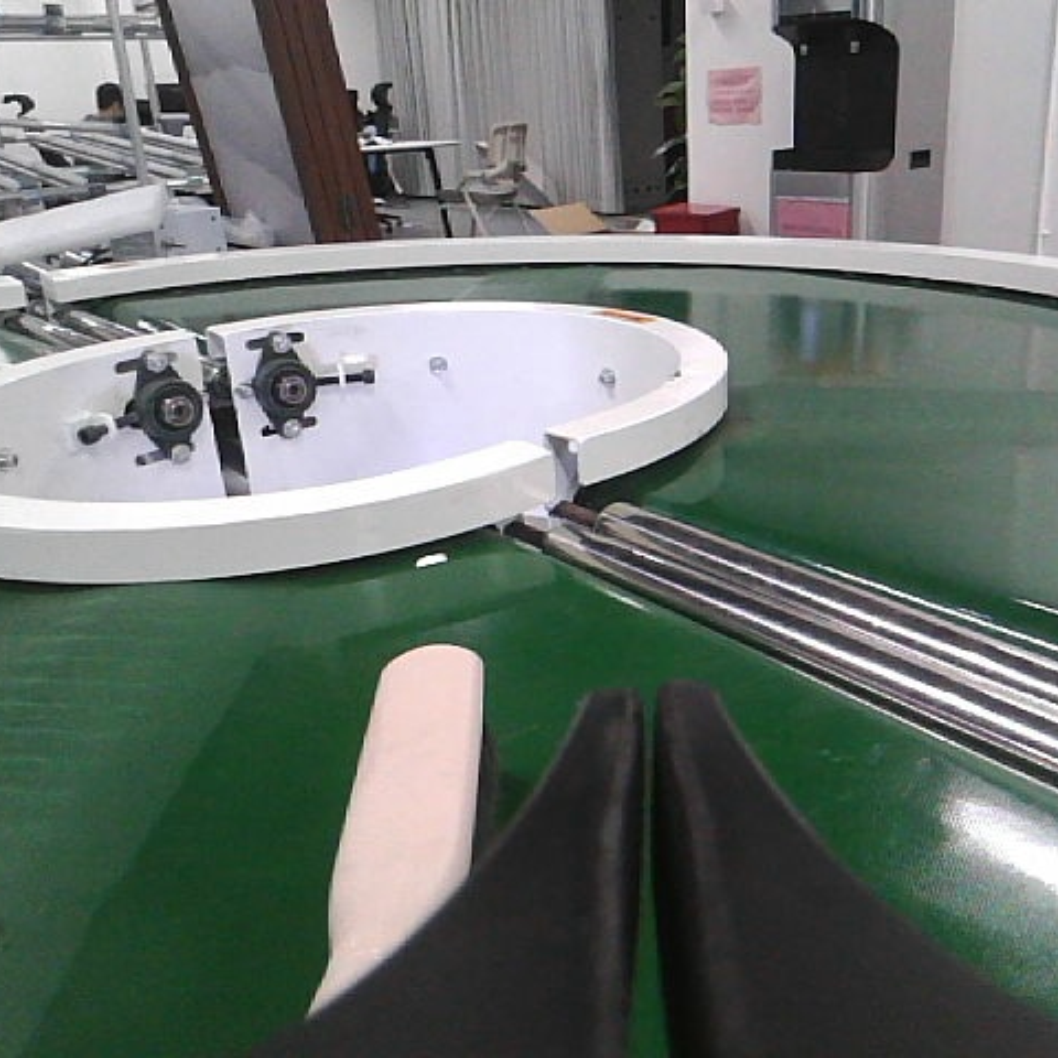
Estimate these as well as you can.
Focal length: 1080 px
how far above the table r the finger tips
182 mm

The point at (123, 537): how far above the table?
32 mm

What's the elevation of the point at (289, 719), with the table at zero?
0 mm

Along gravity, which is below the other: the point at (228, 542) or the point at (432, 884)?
The point at (228, 542)

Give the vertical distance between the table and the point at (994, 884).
0 mm

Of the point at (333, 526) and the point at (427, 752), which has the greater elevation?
The point at (427, 752)

